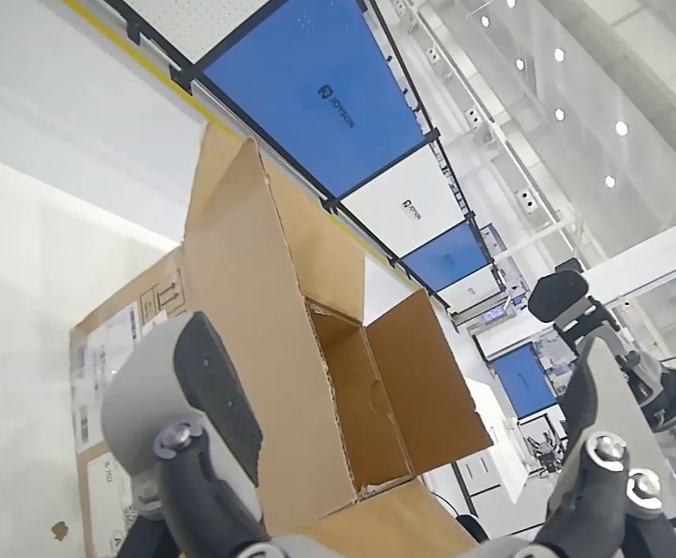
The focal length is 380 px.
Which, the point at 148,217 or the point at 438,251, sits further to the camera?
the point at 438,251

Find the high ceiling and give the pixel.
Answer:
(674, 25)

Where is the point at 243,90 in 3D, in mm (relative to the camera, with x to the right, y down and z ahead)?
(-563, -1134, 2500)

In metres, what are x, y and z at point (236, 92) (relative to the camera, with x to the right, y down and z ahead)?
(-0.605, -1.122, 2.501)

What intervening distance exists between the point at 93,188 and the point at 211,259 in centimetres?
138.8

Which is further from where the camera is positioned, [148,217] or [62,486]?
[148,217]

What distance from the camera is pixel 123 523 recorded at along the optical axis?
27.6 cm

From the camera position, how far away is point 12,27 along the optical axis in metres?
1.474

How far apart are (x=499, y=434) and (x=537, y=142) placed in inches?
239.22

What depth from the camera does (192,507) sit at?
6.7cm

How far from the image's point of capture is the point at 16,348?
0.343 m

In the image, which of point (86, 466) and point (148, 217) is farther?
point (148, 217)

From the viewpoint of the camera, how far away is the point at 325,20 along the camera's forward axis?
89.40 inches

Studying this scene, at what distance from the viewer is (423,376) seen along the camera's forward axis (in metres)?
0.479

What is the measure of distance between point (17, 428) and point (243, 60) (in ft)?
8.118

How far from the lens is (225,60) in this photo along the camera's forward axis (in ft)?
7.650

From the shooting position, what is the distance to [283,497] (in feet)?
0.560

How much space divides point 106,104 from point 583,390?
202.9cm
